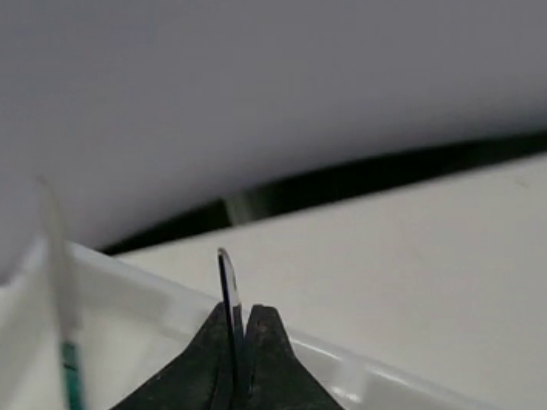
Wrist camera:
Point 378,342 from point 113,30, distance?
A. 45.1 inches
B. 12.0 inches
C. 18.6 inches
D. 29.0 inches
B
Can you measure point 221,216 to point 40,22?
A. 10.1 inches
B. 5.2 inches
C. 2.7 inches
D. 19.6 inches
A
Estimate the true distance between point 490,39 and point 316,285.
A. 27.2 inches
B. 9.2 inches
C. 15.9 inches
B
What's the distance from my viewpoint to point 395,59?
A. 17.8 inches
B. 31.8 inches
A
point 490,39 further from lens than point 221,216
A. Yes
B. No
B
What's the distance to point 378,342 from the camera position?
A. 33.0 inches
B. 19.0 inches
B
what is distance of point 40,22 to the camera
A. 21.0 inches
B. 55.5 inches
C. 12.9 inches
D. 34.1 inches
C
